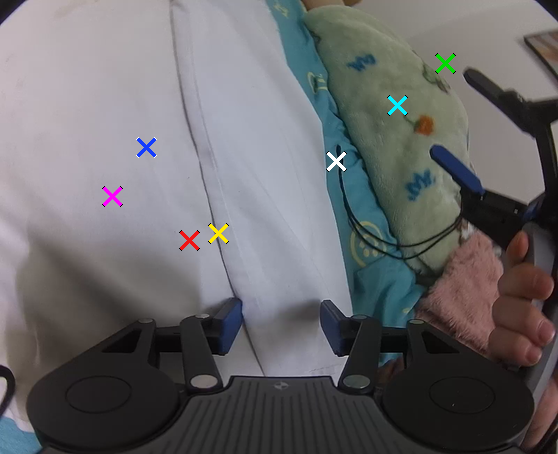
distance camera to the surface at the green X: 75.6cm
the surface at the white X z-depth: 36.2cm
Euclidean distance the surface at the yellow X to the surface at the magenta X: 6.5cm
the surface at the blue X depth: 12.2cm
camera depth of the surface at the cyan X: 37.2cm
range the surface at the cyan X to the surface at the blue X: 41.4cm
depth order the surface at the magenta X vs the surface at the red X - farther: The surface at the red X
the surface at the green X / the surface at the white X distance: 99.9cm
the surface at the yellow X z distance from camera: 14.9cm
